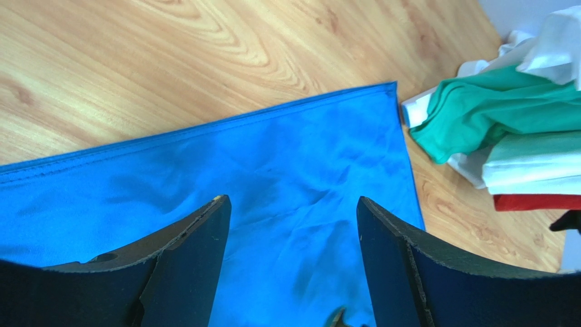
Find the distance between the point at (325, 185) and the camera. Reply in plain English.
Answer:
About 30.5cm.
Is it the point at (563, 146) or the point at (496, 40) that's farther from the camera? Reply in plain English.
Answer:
The point at (496, 40), I'd say.
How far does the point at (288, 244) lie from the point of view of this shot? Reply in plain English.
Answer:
Around 28.0cm.
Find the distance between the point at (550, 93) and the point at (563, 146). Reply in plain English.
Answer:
~9.0cm
